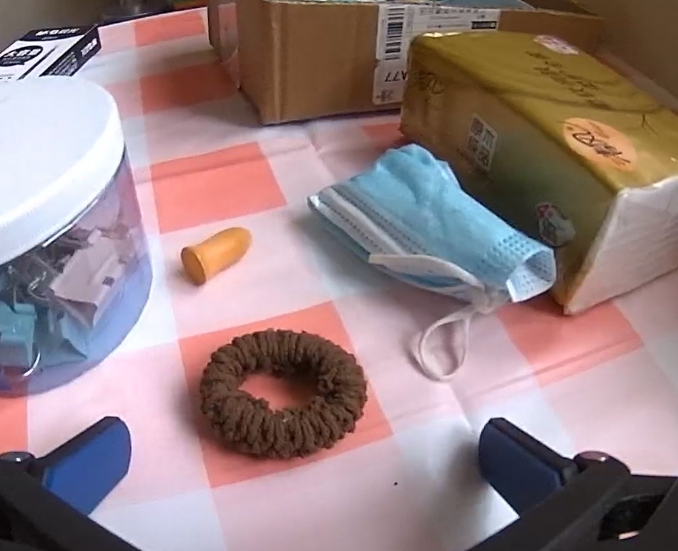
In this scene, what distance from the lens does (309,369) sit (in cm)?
15.8

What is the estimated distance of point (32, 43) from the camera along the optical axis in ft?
1.06

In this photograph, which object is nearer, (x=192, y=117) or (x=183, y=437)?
(x=183, y=437)

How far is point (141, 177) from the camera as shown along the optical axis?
0.24m

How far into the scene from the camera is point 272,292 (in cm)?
18.9

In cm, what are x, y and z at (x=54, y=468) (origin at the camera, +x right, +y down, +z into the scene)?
(-5.8, 3.9, 9.3)

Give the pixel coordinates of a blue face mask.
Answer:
[430,220]

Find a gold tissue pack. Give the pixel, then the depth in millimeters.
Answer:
[561, 139], 167 millimeters

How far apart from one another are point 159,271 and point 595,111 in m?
0.18

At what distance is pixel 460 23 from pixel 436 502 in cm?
23.0

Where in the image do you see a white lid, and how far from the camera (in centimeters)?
(3, 237), 11.5 centimeters

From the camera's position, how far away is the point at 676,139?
180 mm

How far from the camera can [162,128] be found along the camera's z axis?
269mm

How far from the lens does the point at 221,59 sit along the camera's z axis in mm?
319

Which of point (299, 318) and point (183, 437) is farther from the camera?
point (299, 318)

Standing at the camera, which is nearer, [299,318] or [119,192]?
[119,192]

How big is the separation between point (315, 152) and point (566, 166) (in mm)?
126

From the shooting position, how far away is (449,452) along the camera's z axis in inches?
5.83

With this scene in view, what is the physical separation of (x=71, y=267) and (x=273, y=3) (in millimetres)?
149

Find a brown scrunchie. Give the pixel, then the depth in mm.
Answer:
[283,391], 160 mm

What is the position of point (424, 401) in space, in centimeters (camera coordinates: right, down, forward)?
(2.7, 3.9, 16.0)

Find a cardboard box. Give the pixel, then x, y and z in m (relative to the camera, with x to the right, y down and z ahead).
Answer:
[311, 53], at (-0.012, -0.106, 0.240)

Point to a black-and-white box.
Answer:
[46,53]
